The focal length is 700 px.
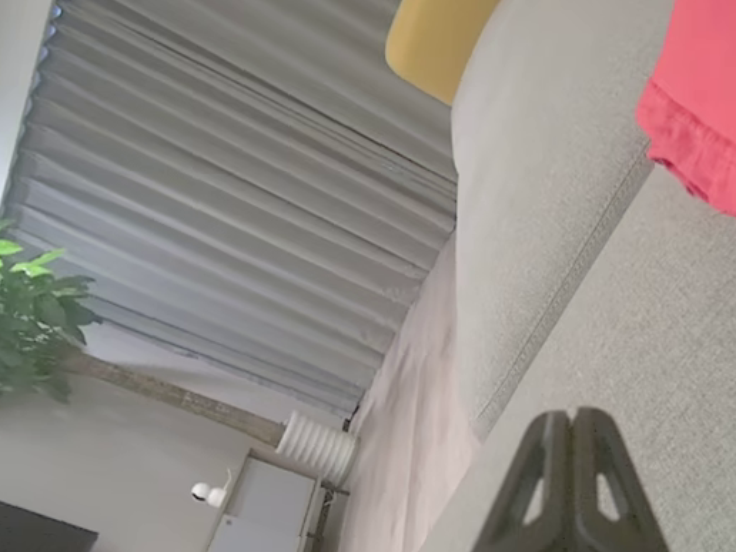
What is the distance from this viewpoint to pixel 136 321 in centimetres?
437.2

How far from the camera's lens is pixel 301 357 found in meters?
4.32

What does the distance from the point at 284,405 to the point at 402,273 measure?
40.57 inches

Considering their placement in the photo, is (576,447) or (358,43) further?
(358,43)

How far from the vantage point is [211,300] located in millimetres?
4263

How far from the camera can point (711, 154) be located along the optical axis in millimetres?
216

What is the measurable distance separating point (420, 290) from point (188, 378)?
4.420 feet

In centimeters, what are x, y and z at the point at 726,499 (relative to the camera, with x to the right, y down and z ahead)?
(10.3, 6.5, 18.3)

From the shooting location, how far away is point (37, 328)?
11.453 ft

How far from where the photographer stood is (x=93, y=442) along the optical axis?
351.6 centimetres

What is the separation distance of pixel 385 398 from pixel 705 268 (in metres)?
3.25

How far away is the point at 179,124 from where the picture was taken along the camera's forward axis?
392.4 cm

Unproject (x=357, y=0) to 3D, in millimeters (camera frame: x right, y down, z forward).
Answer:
(-23, -1265, 3578)

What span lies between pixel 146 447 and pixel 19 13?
2.03 metres

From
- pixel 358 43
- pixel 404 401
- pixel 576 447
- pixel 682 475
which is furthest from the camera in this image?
pixel 358 43

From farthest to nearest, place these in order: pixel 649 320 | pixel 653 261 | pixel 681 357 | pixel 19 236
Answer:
1. pixel 19 236
2. pixel 653 261
3. pixel 649 320
4. pixel 681 357

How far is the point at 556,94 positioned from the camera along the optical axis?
2.483 feet

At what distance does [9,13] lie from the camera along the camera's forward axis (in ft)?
12.46

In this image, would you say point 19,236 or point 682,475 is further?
point 19,236

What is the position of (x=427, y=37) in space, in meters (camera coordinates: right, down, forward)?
(0.234, -0.892, 2.821)

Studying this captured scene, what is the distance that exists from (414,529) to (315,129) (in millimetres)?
2375

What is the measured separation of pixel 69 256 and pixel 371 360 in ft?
5.40

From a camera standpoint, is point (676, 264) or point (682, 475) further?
point (676, 264)
